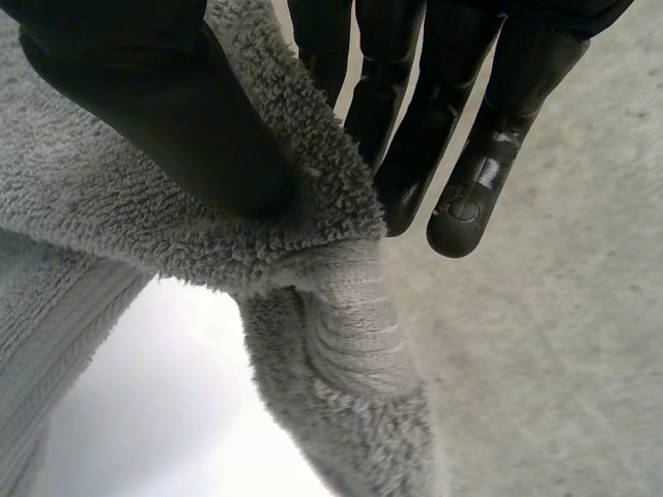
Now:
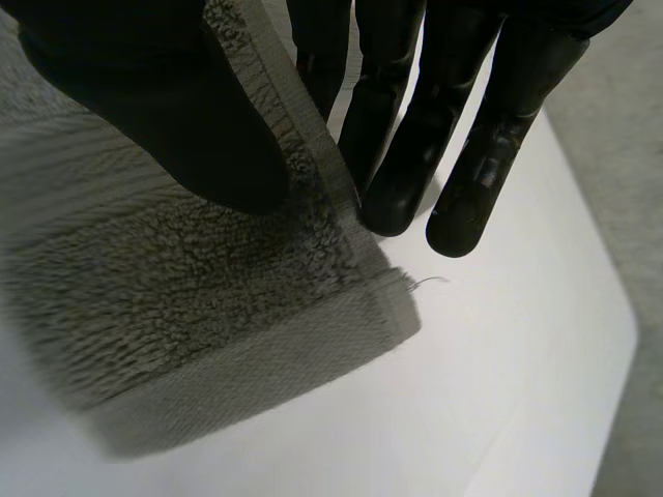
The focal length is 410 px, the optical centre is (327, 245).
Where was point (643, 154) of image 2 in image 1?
[427, 381]
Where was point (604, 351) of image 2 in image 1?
out of view
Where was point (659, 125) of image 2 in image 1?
[432, 361]
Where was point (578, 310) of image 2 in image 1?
out of view
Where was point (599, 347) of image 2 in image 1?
out of view
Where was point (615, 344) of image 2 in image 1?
out of view
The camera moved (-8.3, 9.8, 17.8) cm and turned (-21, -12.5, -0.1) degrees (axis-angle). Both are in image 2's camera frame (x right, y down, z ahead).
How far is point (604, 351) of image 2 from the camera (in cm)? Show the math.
In image 1: out of view, so can't triangulate
Estimated depth ≈ 49.9 cm
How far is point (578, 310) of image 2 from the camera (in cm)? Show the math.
In image 1: out of view, so can't triangulate
Estimated depth ≈ 47.9 cm
